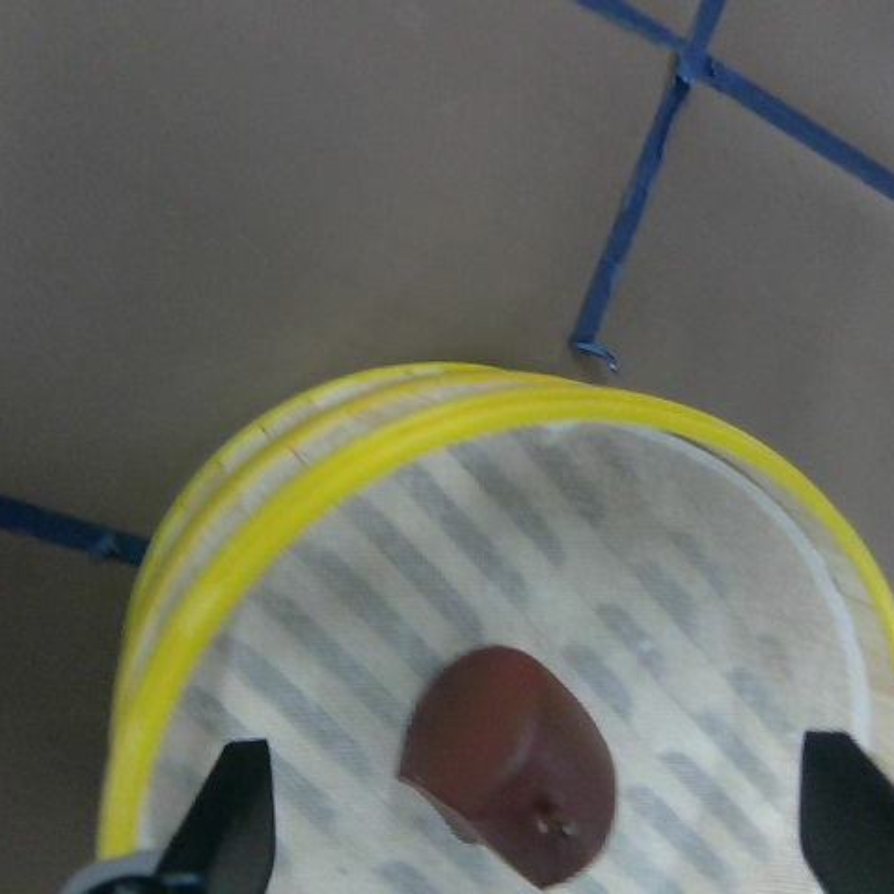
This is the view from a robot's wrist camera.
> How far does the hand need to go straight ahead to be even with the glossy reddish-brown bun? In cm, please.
~5.4 cm
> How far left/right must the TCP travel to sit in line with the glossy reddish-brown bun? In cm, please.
0.2 cm to the left
